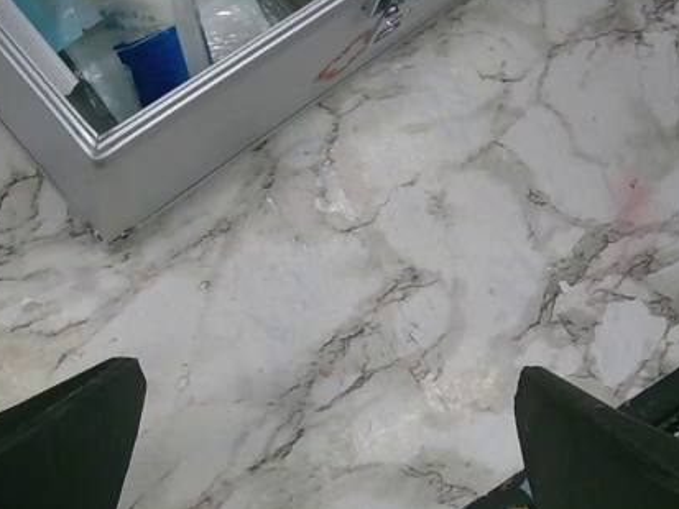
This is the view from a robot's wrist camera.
Does the spot at pixel column 84, row 196 or the spot at pixel column 541, row 99 sit farther from the camera? Answer in a sentence. The spot at pixel column 541, row 99 is deeper.
How far is the spot at pixel column 526, row 194 from where the picture was taken? A rough figure will do. Answer in a sentence. I'd estimate 35 cm.
what is distance of the spot at pixel column 604, row 449 to the camera
A rough figure will do. Answer in a sentence. The camera is 9 cm from the spot at pixel column 604, row 449.
So how far away from us is the spot at pixel column 452, row 375 in this picture? A rough figure will do. Tell me briefly. 32 cm, roughly.
Could you estimate how far the spot at pixel column 441, row 22 is from the camera? A rough figure will do. Tell me briefly. 36 cm, roughly.
What's the camera depth reading for the spot at pixel column 153, row 480? A rough figure will do. Tell me briefly. Maybe 27 cm.
